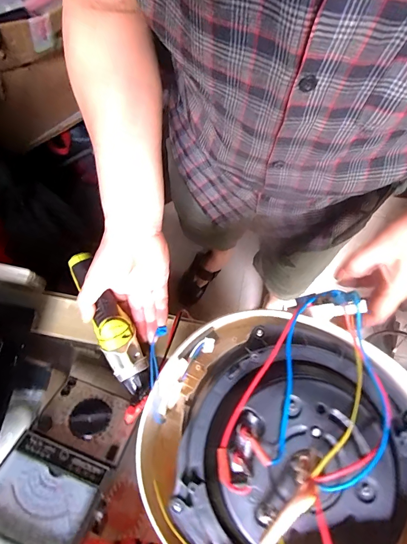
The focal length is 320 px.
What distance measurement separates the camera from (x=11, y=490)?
1.048ft

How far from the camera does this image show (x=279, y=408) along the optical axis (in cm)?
26.5

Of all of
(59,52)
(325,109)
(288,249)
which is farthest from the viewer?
(59,52)

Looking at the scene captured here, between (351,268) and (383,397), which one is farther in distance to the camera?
(351,268)

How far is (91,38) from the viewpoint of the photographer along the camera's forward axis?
1.061 feet

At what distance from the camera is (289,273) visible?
72.9 cm

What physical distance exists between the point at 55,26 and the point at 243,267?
37.96 inches

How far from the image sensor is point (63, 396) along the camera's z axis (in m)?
0.399

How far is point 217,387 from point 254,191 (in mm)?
273

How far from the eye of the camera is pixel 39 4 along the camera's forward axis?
0.656 m

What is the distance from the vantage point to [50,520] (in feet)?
1.014

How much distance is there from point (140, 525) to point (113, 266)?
37.1 cm

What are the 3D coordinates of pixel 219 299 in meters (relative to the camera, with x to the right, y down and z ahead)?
(0.067, 0.115, 1.324)

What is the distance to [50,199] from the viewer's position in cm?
83.1

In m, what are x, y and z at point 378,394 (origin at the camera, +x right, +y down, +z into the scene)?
(0.144, 0.101, 0.265)

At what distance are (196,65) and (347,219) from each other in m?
0.318

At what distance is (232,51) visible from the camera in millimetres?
243

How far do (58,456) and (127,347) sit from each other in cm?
13.3

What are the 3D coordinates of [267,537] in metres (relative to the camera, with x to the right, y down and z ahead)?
(0.045, 0.186, 0.226)

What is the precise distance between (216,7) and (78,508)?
446 mm

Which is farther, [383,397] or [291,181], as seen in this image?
[291,181]

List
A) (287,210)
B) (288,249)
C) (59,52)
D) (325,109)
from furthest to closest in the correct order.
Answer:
(59,52) > (288,249) > (287,210) > (325,109)
